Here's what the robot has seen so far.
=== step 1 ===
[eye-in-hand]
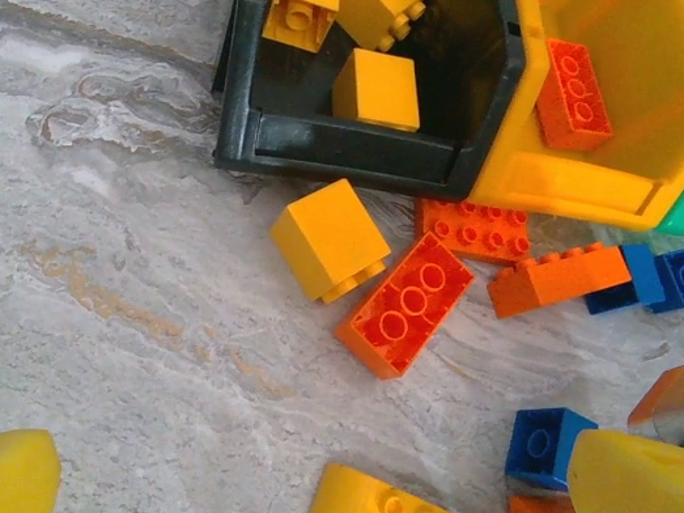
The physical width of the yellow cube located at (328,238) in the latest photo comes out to 0.042 meters.
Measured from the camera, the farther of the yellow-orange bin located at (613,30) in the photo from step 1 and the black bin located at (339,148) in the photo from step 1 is the yellow-orange bin.
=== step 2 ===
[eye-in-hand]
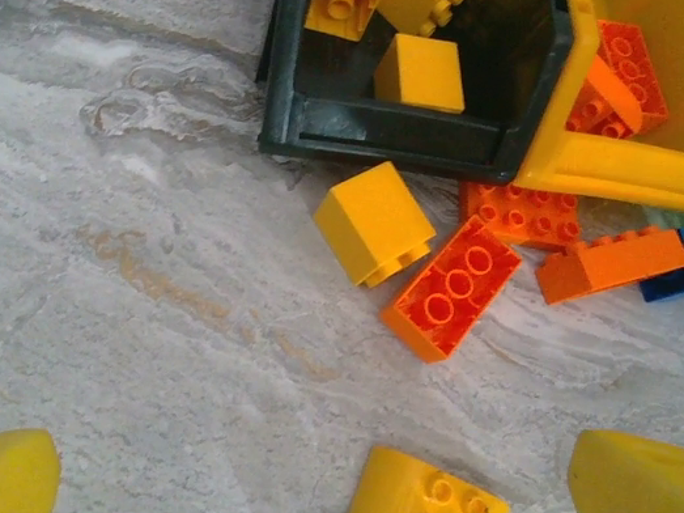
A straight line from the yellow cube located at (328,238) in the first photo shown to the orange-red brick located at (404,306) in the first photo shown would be 0.047 meters long.
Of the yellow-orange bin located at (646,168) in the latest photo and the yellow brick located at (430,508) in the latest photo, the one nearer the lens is the yellow brick.
